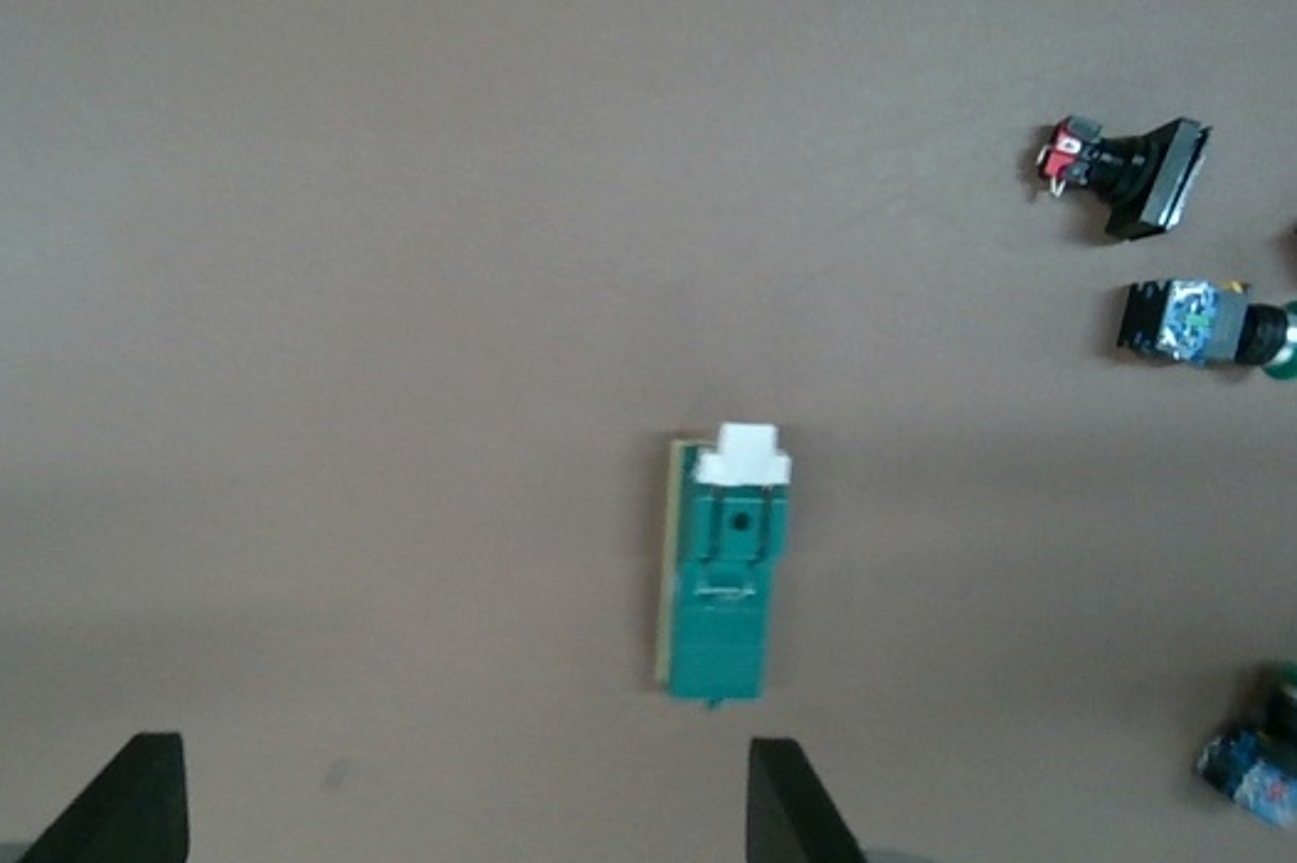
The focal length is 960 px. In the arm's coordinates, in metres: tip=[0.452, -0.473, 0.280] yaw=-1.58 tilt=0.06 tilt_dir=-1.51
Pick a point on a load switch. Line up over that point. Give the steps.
Load switch: pixel (731, 597)
Where the gripper would land: (469, 510)
Error right in the picture ~ 0.117 m
Error up in the picture ~ -0.039 m
Picture right, in the arm's axes = (cos(yaw), sin(yaw)) = (cos(-1.58), sin(-1.58)) = (-0.009, -1.000)
Picture up, in the arm's axes = (-sin(yaw), cos(yaw)) = (1.000, -0.009)
Move = error right * picture right + error up * picture up = 0.117 * (-0.009, -1.000) + (-0.039) * (1.000, -0.009) = (-0.040, -0.117) m
Target = tip + move = (0.452, -0.473) + (-0.040, -0.117) = (0.412, -0.590) m
Distance to move = sqrt((-0.040)**2 + (-0.117)**2) = 0.124 m
Lined up to begin with (within 0.02 m)? 0.124 >= 0.02, so no
